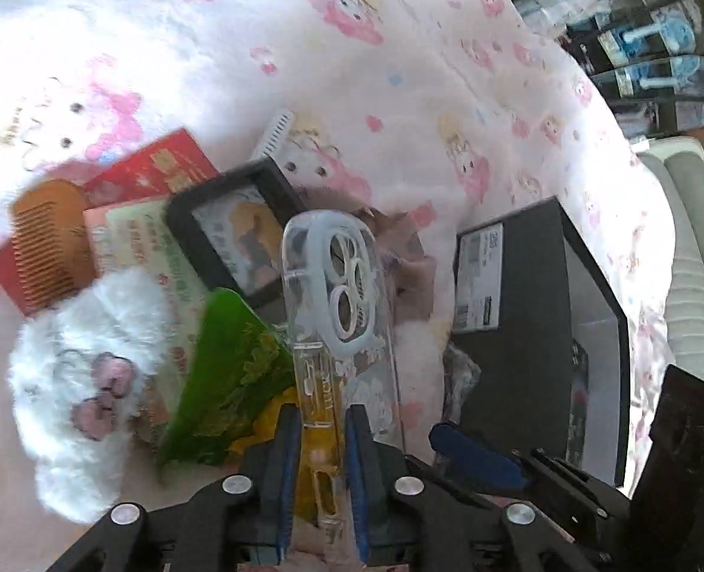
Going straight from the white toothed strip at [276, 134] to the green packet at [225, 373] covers 6 inches.
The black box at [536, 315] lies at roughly 10 inches from the camera.
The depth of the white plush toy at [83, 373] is 4 inches.
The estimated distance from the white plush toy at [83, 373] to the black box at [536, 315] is 11 inches.
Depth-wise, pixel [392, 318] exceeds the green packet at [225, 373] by 5 inches.
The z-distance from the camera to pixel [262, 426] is 6 inches.
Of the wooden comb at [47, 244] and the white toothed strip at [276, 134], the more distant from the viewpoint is the white toothed strip.
